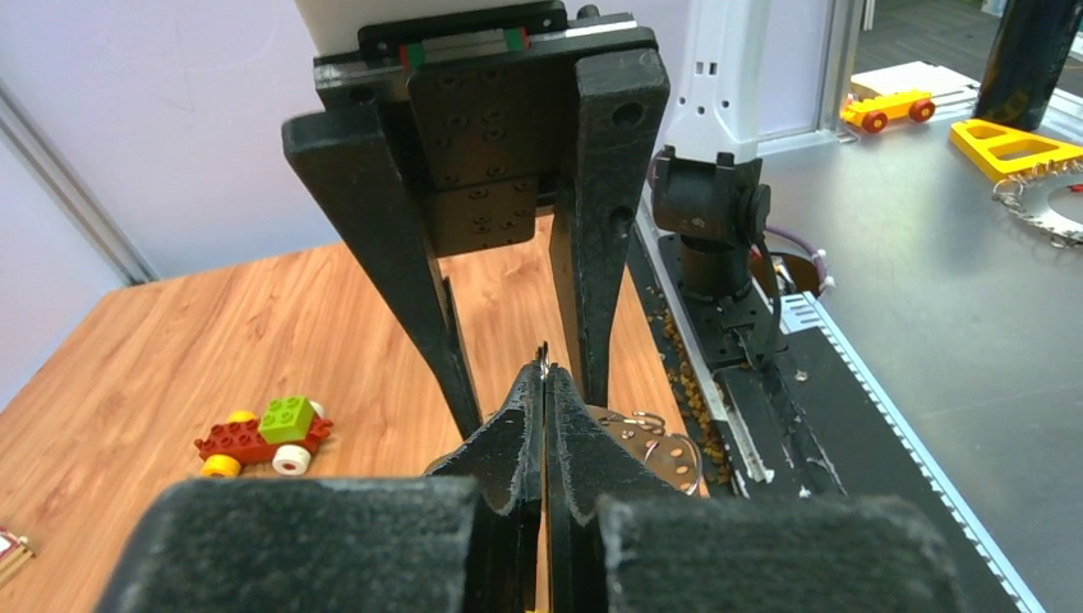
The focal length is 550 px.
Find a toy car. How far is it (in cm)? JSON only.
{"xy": [280, 439], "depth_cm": 44.7}
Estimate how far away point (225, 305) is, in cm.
68.3
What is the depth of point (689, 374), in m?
0.484
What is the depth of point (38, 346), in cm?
66.1
